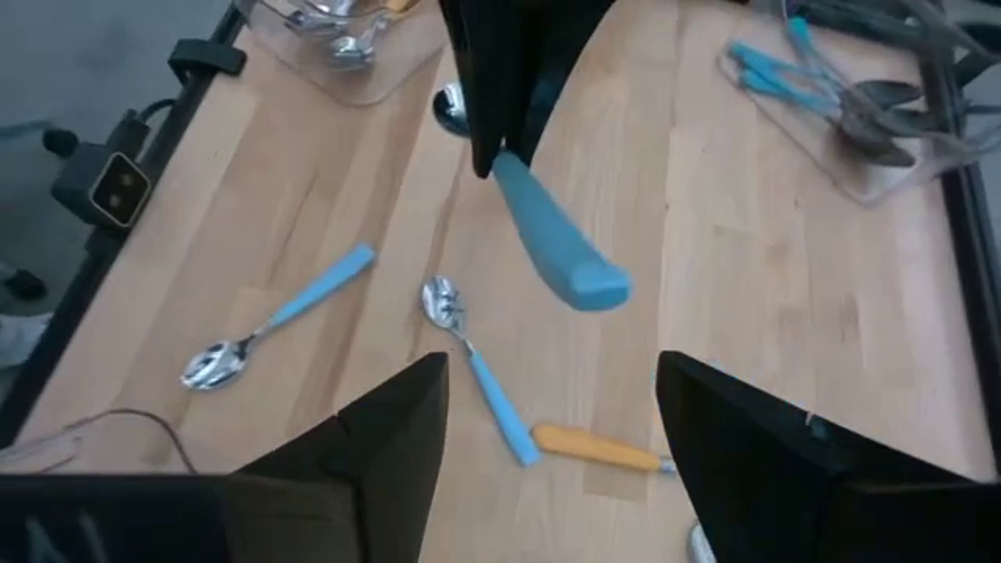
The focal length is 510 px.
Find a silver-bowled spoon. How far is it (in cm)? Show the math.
Pixel: (213, 368)
Endpoints: (188, 385), (372, 261)
Apparent size = sqrt((372 - 188)**2 + (385 - 261)**2) = 222 px
True size ~ 15.2 cm
Depth = focal length * true size / apparent size = 510 * 15.2 / 222 = 34.9 cm
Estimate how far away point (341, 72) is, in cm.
46.7
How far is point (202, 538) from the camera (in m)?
0.036
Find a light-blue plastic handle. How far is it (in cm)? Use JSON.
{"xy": [588, 282], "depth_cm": 10.6}
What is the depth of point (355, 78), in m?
0.466
